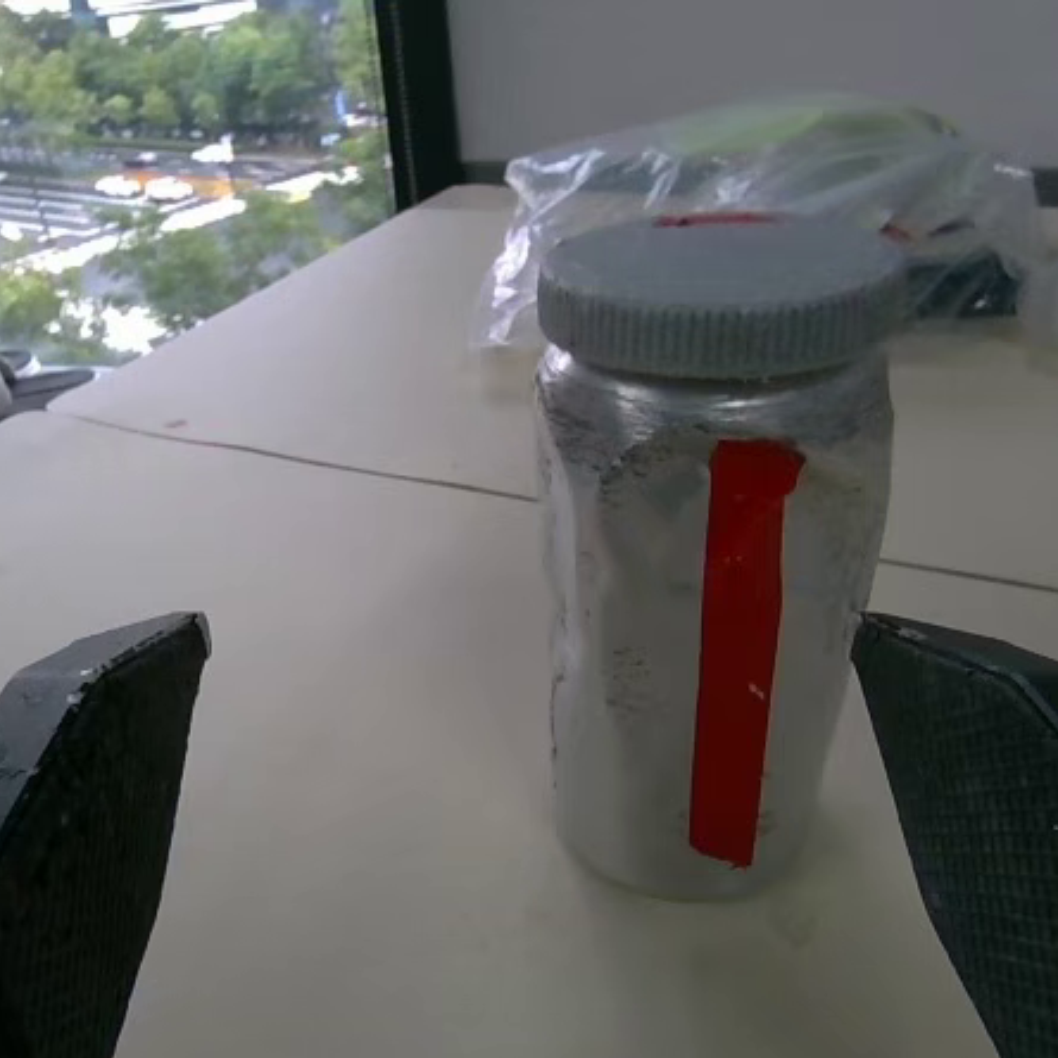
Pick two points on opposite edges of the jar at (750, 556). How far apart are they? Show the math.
Actual size ≈ 3.9 cm
Edge pixels: (548, 552), (876, 560)
Size in pixels = √((876 − 548)² + (560 − 552)²) = 328 px
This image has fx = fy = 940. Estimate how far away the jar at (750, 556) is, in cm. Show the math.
Distance from the camera = focal length × actual size / size in pixels = 940 × 3.9 / 328 = 11.2 cm
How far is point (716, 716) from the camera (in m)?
0.119
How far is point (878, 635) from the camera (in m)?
0.107
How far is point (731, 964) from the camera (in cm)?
13.1
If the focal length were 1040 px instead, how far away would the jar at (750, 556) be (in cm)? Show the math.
Distance from the camera = focal length × actual size / size in pixels = 1040 × 3.9 / 328 = 12.4 cm
